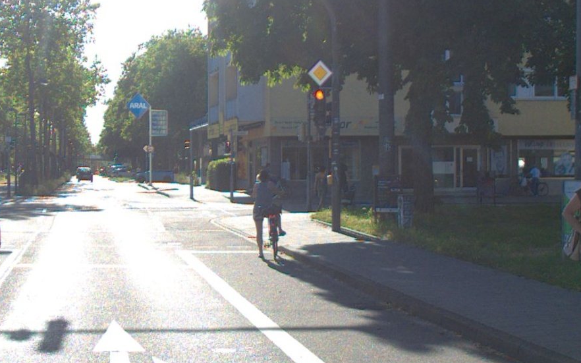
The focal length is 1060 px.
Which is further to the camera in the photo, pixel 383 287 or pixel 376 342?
pixel 383 287

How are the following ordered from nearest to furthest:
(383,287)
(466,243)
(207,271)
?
(383,287) < (207,271) < (466,243)

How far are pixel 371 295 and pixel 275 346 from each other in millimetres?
4413

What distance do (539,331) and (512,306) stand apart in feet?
5.19

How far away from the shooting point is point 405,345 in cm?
982

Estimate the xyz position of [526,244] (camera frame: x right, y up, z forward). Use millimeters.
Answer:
(4027, -1032, 18758)

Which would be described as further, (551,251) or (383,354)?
(551,251)

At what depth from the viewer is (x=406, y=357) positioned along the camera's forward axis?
9.33 metres

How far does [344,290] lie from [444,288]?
4.56 feet

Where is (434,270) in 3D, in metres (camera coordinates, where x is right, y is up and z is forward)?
(2.03, -1.20, 15.42)

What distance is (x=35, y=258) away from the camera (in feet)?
58.4

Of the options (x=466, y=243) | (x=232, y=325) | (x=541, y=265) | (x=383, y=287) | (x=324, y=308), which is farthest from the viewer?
(x=466, y=243)

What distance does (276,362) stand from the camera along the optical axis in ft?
28.6

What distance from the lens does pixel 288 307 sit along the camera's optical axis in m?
12.3

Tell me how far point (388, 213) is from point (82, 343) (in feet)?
54.8

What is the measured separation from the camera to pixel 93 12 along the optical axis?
6340cm

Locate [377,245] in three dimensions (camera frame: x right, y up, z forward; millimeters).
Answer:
(1576, -1105, 19589)

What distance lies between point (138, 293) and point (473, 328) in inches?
180

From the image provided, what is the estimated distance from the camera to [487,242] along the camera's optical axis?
63.0ft

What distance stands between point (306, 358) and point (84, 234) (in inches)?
620

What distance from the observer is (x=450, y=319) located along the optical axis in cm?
1128

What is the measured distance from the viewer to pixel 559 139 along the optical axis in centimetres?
6003

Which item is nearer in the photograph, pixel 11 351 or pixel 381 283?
pixel 11 351
